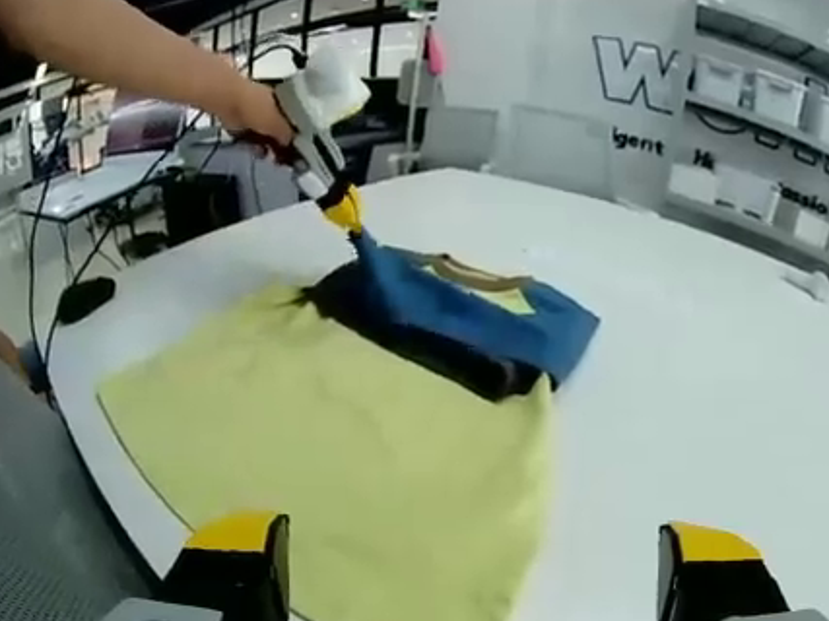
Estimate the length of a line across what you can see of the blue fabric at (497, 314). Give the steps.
Physical size ≈ 23.4 cm
Edges: (361, 264), (585, 347)
Size in the image = √((585 - 361)² + (347 - 264)²) = 239 px
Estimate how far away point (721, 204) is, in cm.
189.7
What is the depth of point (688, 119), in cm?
208.9
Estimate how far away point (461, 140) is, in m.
2.426
